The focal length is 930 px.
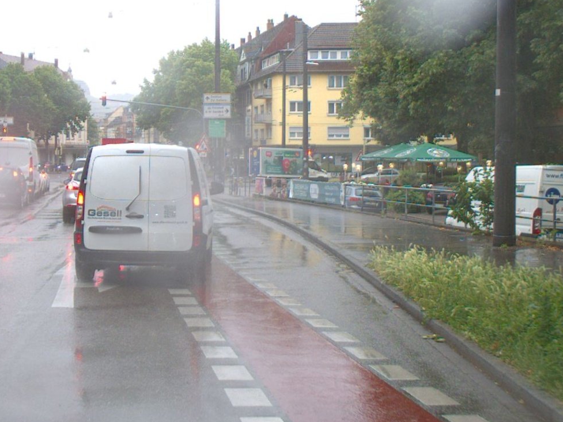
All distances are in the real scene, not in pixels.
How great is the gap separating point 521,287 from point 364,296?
2.98 metres

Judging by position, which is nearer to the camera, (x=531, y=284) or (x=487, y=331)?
(x=487, y=331)

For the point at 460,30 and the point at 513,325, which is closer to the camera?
the point at 513,325

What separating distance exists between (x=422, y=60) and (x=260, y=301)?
24.5 m

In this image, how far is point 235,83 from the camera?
5804cm

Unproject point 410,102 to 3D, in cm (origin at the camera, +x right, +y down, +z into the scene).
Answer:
(504, -410, 3724)

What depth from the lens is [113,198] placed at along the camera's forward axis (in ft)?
37.5

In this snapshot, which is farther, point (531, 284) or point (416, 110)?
point (416, 110)

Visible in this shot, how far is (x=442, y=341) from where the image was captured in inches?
342

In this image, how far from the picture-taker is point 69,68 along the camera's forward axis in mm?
11217

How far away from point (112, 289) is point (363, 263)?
462 cm

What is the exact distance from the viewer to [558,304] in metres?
7.38

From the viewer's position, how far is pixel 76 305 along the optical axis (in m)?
10.3

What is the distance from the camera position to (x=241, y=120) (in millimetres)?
58119

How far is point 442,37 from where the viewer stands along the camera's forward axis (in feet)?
117

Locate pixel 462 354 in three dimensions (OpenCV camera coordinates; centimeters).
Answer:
(149, 114, 801)

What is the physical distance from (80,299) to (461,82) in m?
27.7

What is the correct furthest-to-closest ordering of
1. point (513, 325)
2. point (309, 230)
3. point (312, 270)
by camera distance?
point (309, 230), point (312, 270), point (513, 325)

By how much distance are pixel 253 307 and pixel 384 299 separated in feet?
5.19

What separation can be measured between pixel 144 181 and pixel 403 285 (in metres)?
3.36

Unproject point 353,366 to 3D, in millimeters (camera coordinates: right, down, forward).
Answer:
(554, 1151, 7403)

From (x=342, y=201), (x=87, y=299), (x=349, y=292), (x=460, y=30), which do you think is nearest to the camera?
(x=87, y=299)

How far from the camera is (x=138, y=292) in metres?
11.4
